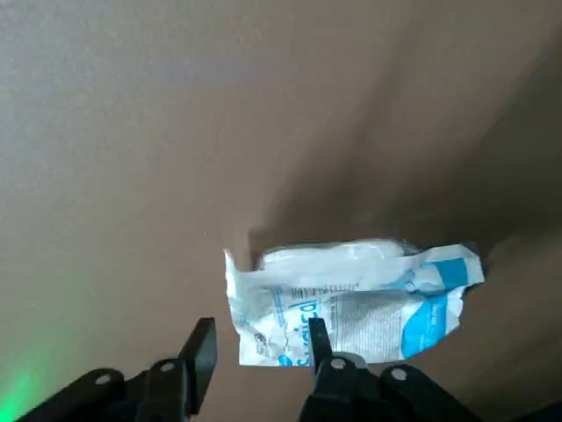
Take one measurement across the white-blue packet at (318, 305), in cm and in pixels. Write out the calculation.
Real span ≈ 10.8 cm
Edges: (230, 312), (463, 295)
Span in the image = √((463 - 230)² + (312 - 295)²) = 234 px
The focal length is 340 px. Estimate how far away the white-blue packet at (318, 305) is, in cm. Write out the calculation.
Depth = focal length × real span / span in the image = 340 × 10.8 / 234 = 15.7 cm
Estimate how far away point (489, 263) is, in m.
0.17
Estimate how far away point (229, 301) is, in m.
0.15
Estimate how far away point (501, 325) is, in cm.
21.4
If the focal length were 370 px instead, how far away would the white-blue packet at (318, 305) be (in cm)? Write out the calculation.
Depth = focal length × real span / span in the image = 370 × 10.8 / 234 = 17.1 cm
